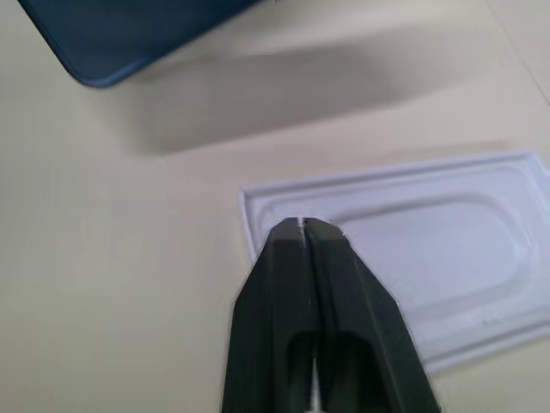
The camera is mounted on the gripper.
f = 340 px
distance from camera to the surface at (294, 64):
19.8 cm
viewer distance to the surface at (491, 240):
17.3 cm
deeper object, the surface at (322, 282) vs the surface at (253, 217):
the surface at (253, 217)
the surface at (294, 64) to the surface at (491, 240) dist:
14.4 cm
